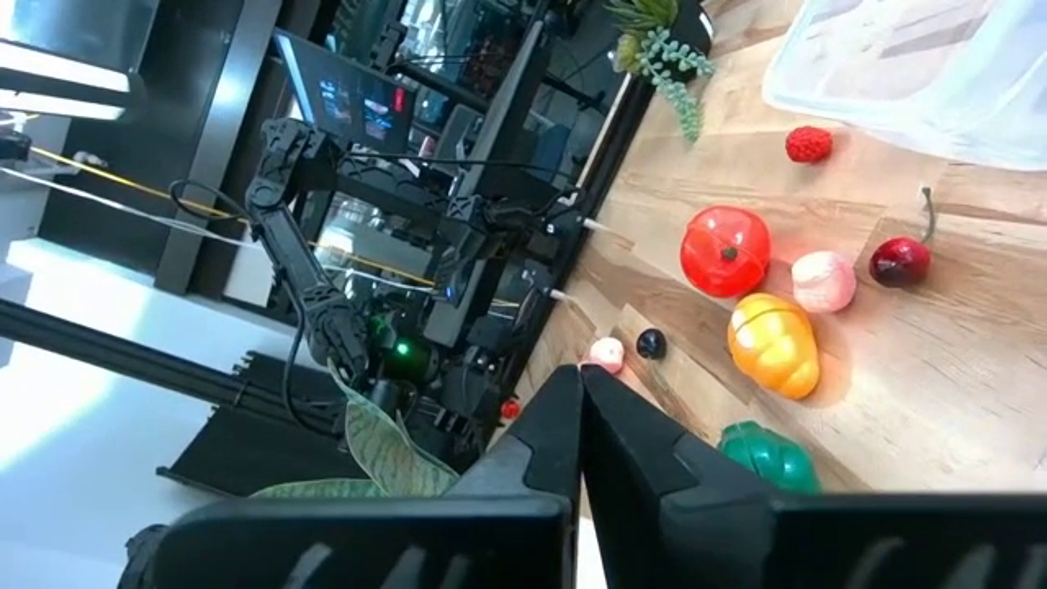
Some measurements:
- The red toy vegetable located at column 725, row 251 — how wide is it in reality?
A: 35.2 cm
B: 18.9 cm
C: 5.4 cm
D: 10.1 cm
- C
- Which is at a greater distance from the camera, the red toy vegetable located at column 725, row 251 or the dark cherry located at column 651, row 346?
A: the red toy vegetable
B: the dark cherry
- B
